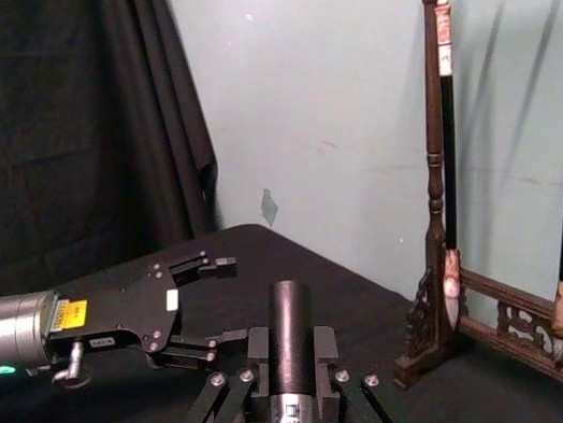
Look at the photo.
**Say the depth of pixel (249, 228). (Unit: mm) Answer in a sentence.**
It's about 823 millimeters away.

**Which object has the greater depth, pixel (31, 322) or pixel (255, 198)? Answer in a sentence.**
The more distant is pixel (255, 198).

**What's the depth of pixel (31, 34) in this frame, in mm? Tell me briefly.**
Around 771 millimeters.

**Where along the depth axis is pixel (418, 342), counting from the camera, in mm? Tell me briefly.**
Looks like 389 millimeters.

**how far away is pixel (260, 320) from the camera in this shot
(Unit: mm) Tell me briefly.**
Roughly 525 millimeters.

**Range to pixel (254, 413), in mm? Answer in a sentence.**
It's about 132 millimeters away.

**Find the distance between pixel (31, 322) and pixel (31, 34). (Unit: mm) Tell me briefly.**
About 685 millimeters apart.

